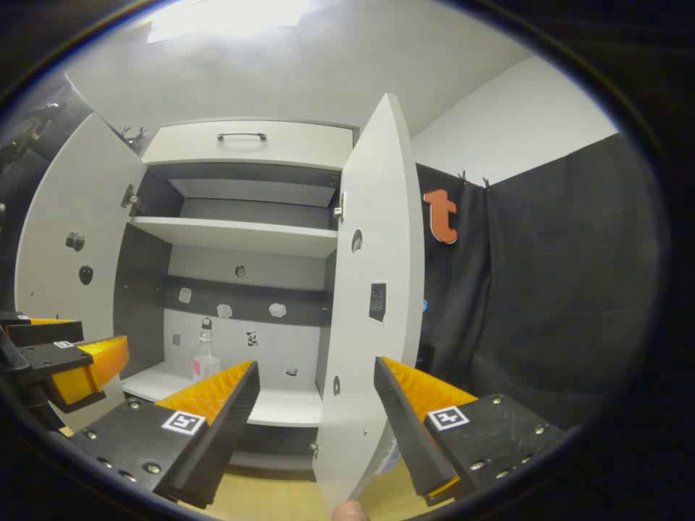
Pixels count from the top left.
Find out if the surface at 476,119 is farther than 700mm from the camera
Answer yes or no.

Yes.

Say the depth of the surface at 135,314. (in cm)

38.6cm.

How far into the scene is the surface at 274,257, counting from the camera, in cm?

70.3cm.

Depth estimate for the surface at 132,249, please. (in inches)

14.6in.

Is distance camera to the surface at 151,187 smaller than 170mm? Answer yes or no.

No.

